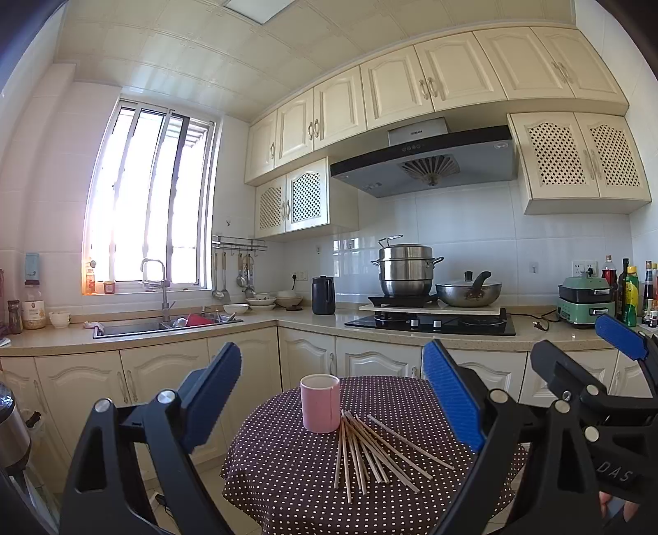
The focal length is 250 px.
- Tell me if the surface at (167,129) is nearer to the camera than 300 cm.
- Yes.
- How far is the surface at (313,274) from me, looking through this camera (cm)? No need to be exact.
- 201 cm.
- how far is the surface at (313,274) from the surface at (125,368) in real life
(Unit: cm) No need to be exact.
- About 151 cm apart.
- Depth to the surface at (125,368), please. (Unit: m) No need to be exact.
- The camera is 0.71 m from the surface at (125,368).
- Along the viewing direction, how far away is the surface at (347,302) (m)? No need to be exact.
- It's 1.82 m away.
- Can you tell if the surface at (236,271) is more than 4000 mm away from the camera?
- No.
